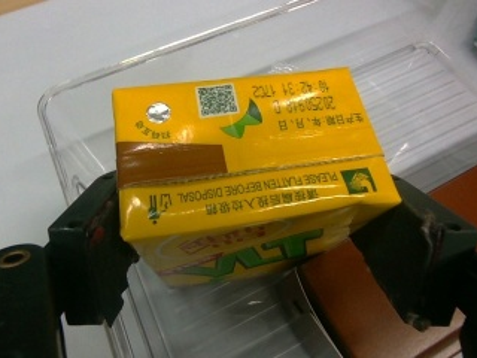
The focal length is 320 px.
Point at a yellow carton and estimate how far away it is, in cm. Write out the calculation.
Location: (254, 178)
Edges: (120, 189), (384, 165)
Apparent size = sqrt((384 - 120)^2 + (189 - 165)^2) = 265 px
True size: about 5.9 cm
Distance from the camera = focal length * true size / apparent size = 320 * 5.9 / 265 = 7.1 cm
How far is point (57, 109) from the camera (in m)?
0.230
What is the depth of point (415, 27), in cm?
25.1
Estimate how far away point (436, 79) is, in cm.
22.8
